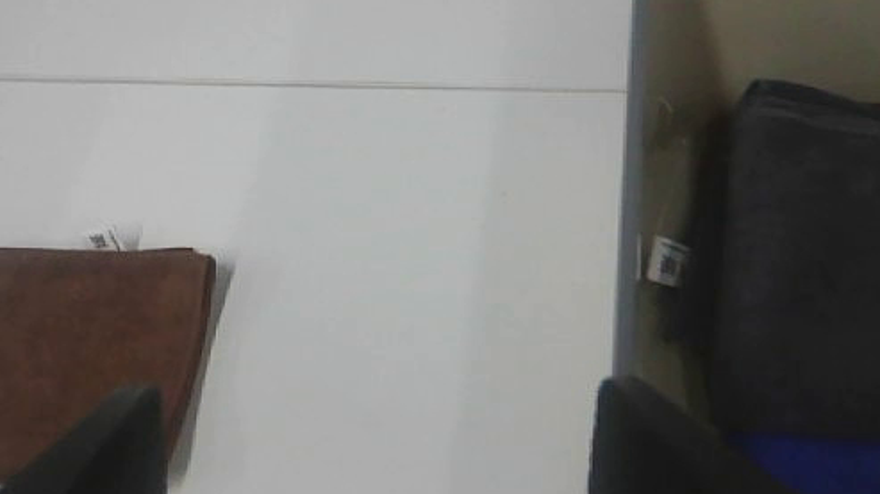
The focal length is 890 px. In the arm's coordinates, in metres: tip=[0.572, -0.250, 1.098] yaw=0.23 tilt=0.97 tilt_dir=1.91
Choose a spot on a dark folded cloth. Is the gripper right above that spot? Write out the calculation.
Dark folded cloth: pixel (827, 263)
Where the gripper would land: below the image
Gap right in the image: about 0.193 m
Gap up in the image: about 0.194 m
Image right, in the arm's axes = (cos(yaw), sin(yaw)) = (cos(0.23), sin(0.23)) = (0.974, 0.228)
Image up, in the arm's axes = (-sin(yaw), cos(yaw)) = (-0.228, 0.974)
Move = gap right * image right + gap up * image up = 0.193 * (0.974, 0.228) + 0.194 * (-0.228, 0.974) = (0.144, 0.233) m
Goal = tip + move = (0.572, -0.250) + (0.144, 0.233) = (0.716, -0.017) m
Distance to move = sqrt(0.144^2 + 0.233^2) = 0.274 m
Lined up (within 0.02 m)? 0.274 >= 0.02, so no
